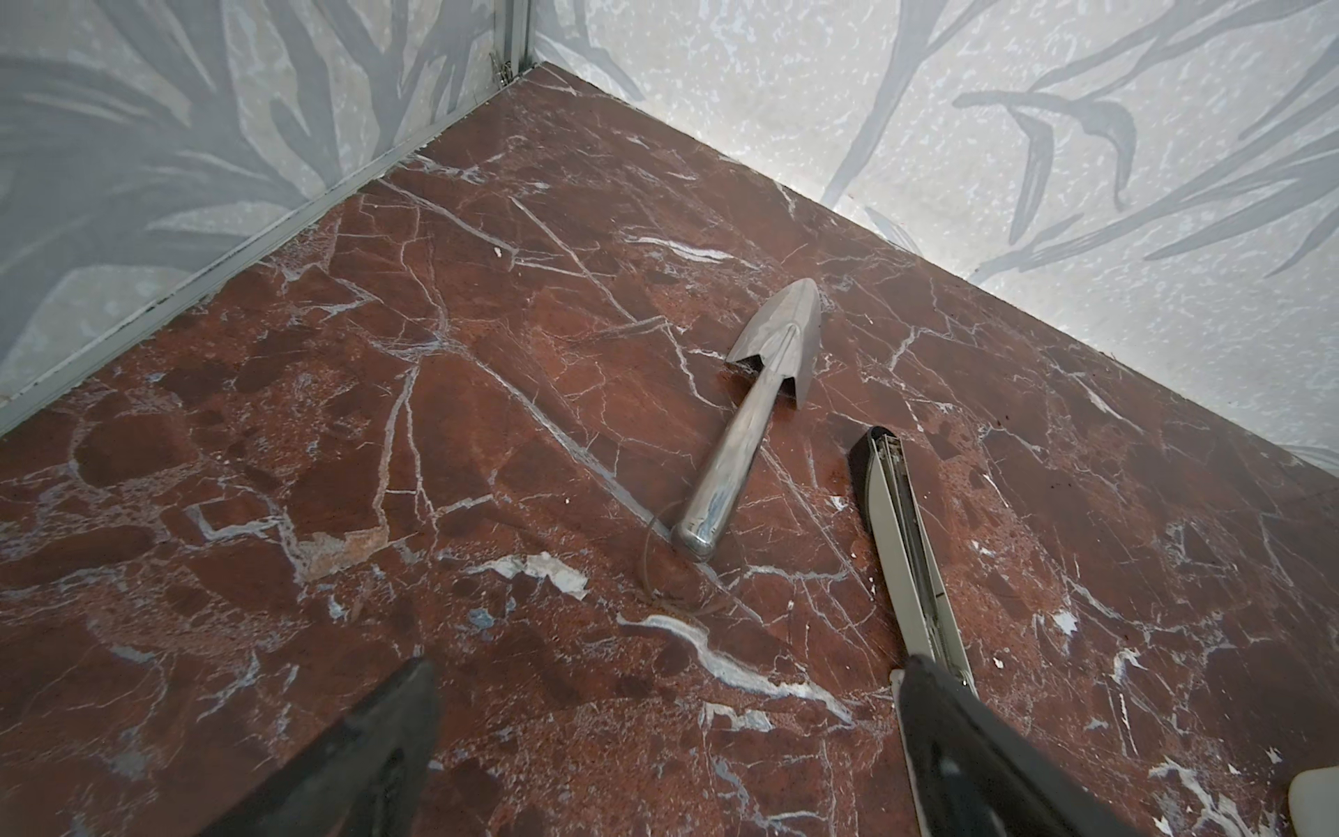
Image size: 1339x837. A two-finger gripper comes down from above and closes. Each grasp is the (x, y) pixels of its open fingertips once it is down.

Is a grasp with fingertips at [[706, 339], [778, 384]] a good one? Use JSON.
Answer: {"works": false, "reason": "finger_hits_object"}

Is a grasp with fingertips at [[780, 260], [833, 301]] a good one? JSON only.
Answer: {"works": false, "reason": "misses"}

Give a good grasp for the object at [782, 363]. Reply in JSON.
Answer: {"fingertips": [[702, 344], [783, 446]]}

